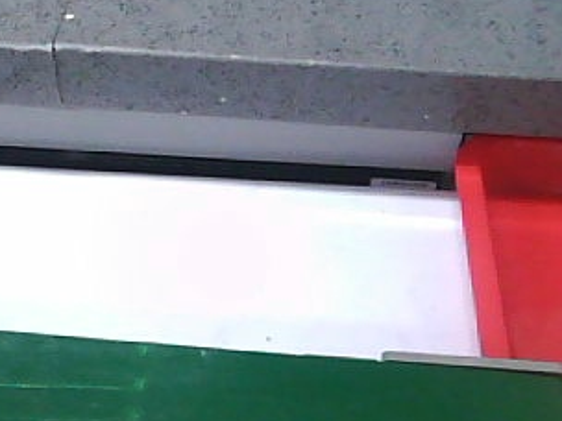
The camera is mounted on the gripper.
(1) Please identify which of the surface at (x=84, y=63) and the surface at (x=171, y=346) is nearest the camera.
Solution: the surface at (x=171, y=346)
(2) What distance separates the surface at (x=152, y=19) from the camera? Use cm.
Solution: approximately 48.8 cm
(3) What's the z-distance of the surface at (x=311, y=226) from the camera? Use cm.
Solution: approximately 51.6 cm
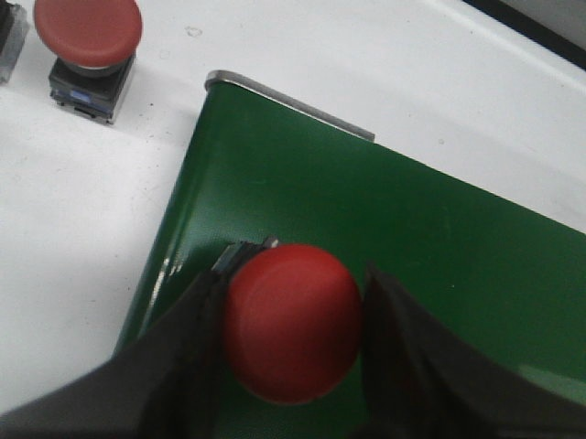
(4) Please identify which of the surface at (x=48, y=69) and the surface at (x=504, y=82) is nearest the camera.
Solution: the surface at (x=48, y=69)
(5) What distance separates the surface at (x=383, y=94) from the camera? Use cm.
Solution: approximately 30.6 cm
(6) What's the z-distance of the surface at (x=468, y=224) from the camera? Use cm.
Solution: approximately 23.1 cm
